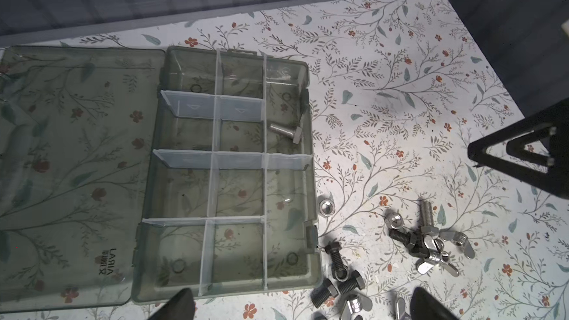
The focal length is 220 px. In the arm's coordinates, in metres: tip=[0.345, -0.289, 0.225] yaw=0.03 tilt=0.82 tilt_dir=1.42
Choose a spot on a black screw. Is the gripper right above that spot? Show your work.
Black screw: pixel (356, 283)
Spot straight below the gripper: (269, 272)
Error right in the image ≈ 0.116 m
Error up in the image ≈ -0.014 m
Image right, in the arm's axes = (cos(yaw), sin(yaw)) = (cos(0.03), sin(0.03)) = (1.000, 0.030)
Image up, in the arm's axes = (-sin(yaw), cos(yaw)) = (-0.030, 1.000)
Move = error right × image right + error up × image up = 0.116 × (1.000, 0.030) + (-0.014) × (-0.030, 1.000) = (0.116, -0.011) m
New position = tip + move = (0.345, -0.289) + (0.116, -0.011) = (0.461, -0.300) m
Length of the move = √(0.116² + (-0.011)²) = 0.117 m
Lined up (within 0.02 m)? 0.117 ≥ 0.02, so no
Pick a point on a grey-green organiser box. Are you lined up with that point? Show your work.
Grey-green organiser box: pixel (220, 192)
Spot straight below the gripper: (269, 272)
Error right in the image ≈ -0.072 m
Error up in the image ≈ 0.097 m
Image right, in the arm's axes = (cos(yaw), sin(yaw)) = (cos(0.03), sin(0.03)) = (1.000, 0.030)
Image up, in the arm's axes = (-sin(yaw), cos(yaw)) = (-0.030, 1.000)
Move = error right × image right + error up × image up = -0.072 × (1.000, 0.030) + 0.097 × (-0.030, 1.000) = (-0.075, 0.095) m
New position = tip + move = (0.345, -0.289) + (-0.075, 0.095) = (0.270, -0.194) m
Length of the move = √((-0.075)² + 0.095²) = 0.121 m
Lined up (within 0.02 m)? 0.121 ≥ 0.02, so no
